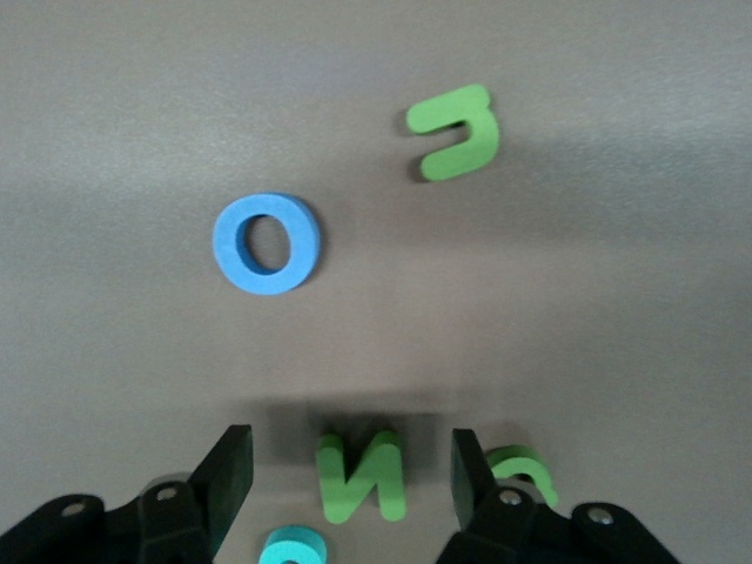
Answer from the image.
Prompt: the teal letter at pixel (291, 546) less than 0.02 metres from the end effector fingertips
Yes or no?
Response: no

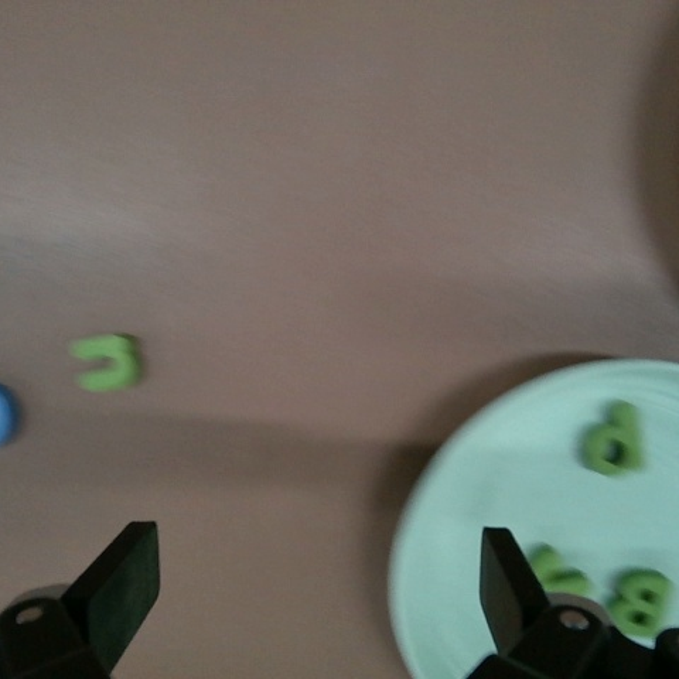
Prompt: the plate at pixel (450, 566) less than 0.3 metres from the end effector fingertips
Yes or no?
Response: yes

